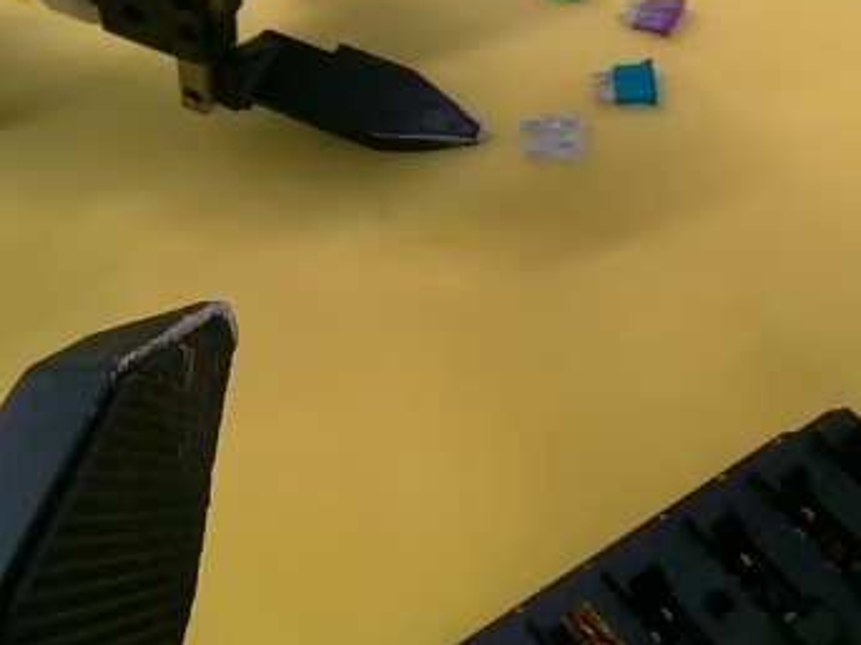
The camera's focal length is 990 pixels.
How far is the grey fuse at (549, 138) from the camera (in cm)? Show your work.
True size ≈ 1.8 cm
Endpoints: (523, 138), (586, 138)
Apparent size = 586 − 523 = 63 px
Distance = focal length × true size ÷ apparent size = 990 × 1.8 ÷ 63 = 28.3 cm
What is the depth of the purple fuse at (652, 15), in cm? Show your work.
True size ≈ 2.0 cm
Endpoints: (621, 13), (681, 18)
Apparent size = √((681 − 621)² + (18 − 13)²) = 60 px
Distance = focal length × true size ÷ apparent size = 990 × 2.0 ÷ 60 = 33.0 cm
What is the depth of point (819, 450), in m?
0.174
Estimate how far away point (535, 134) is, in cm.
28.7
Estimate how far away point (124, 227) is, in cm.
26.1
